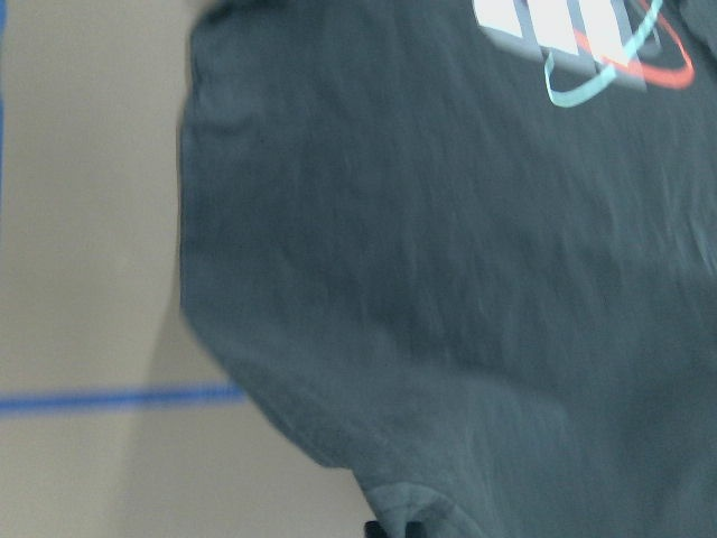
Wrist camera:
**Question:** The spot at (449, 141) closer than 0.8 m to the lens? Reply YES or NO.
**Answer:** YES

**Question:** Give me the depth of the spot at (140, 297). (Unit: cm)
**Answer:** 30.4 cm

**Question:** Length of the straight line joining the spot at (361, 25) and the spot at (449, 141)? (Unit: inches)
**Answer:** 3.9 in

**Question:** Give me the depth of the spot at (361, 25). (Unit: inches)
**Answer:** 13.6 in

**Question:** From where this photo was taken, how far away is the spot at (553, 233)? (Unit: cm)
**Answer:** 39.6 cm

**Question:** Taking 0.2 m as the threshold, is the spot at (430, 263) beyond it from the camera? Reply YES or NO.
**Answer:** YES

